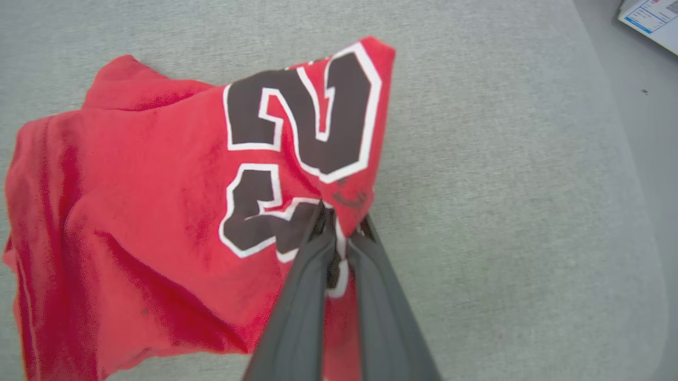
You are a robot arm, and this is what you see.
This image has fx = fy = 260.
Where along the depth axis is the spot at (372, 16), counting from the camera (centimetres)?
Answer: 18.9
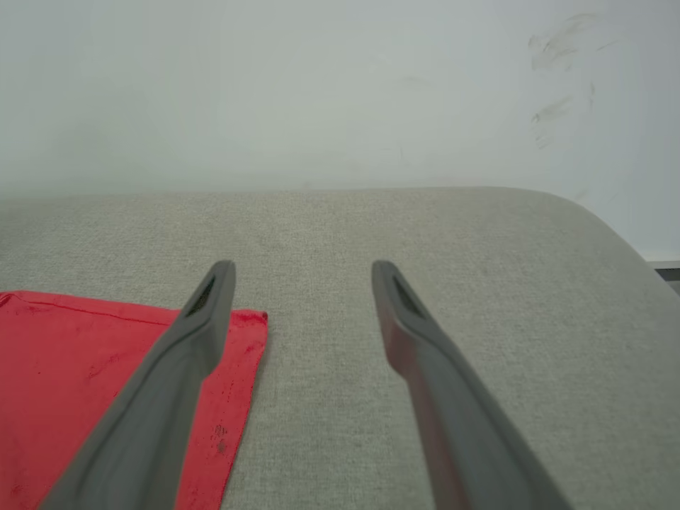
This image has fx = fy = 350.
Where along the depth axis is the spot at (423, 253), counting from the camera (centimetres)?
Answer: 30.3
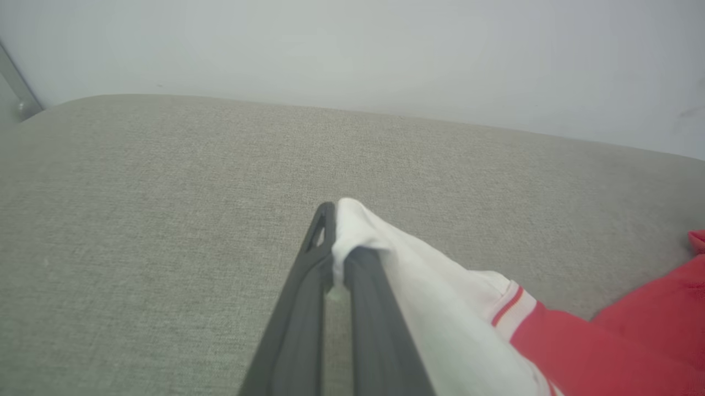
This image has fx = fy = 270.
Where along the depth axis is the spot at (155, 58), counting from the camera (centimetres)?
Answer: 49.4
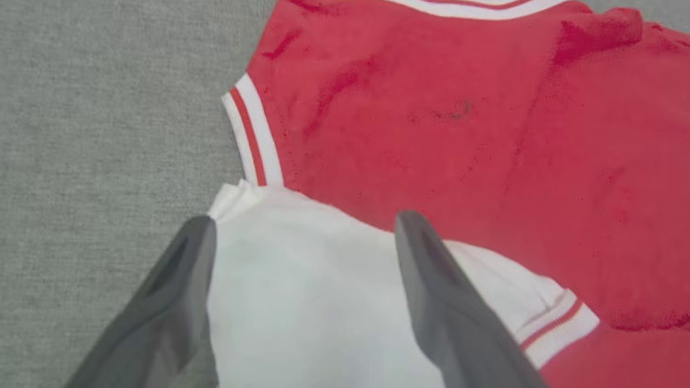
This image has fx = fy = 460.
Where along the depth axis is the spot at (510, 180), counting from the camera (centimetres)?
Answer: 22.2
